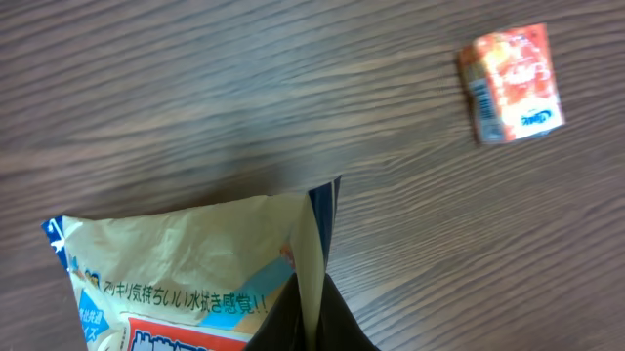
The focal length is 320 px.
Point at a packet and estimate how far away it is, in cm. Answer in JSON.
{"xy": [506, 67], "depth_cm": 21.4}
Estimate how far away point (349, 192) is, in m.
0.229
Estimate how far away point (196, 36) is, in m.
0.201
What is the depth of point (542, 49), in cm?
21.5
